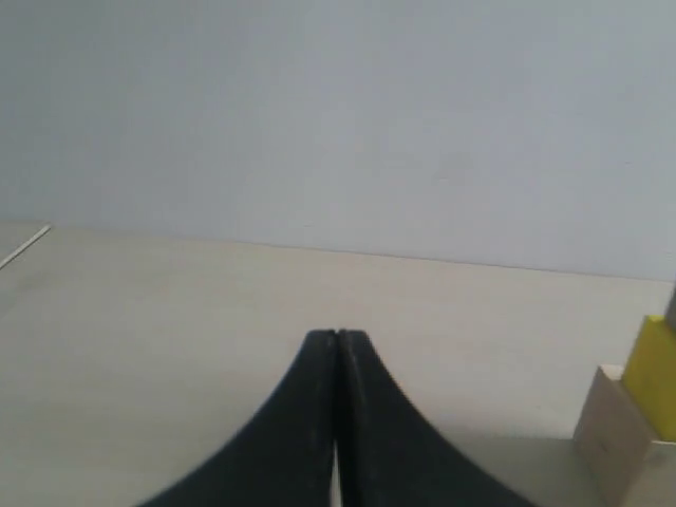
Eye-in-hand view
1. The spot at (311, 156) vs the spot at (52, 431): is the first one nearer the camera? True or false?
false
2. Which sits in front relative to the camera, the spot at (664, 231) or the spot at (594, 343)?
the spot at (594, 343)
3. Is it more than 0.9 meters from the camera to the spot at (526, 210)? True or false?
false
